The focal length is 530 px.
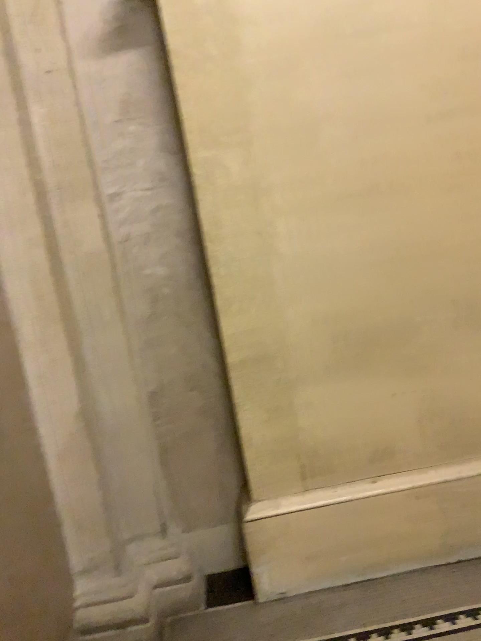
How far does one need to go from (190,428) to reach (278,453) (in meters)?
0.43

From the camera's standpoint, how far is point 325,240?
82.8 inches

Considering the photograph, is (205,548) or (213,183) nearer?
(213,183)

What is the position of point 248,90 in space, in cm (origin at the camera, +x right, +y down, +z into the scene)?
(3, -85, 202)

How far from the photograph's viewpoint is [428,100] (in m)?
2.08

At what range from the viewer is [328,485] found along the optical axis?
2.20 meters

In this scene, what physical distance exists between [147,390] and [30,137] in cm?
113

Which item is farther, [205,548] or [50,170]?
[205,548]

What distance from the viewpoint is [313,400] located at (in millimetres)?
2166

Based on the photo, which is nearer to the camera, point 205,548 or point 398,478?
point 398,478

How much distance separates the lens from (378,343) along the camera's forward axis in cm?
216

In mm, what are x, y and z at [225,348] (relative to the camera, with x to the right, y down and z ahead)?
(-55, 136, 2105)

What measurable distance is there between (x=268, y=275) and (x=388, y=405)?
28.9 inches

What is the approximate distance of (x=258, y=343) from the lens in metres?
2.12

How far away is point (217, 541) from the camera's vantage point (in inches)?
95.8

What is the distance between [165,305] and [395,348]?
0.98 metres

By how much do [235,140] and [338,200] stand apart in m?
0.46

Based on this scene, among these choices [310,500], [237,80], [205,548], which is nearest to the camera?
[237,80]

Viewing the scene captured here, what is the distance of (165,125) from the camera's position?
224 cm

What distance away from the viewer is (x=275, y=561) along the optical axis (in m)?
2.16

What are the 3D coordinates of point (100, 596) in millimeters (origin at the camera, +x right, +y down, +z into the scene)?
(-527, 1071, 2021)

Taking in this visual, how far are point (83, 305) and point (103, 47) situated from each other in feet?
3.48

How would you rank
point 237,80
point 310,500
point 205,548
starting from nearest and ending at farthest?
1. point 237,80
2. point 310,500
3. point 205,548
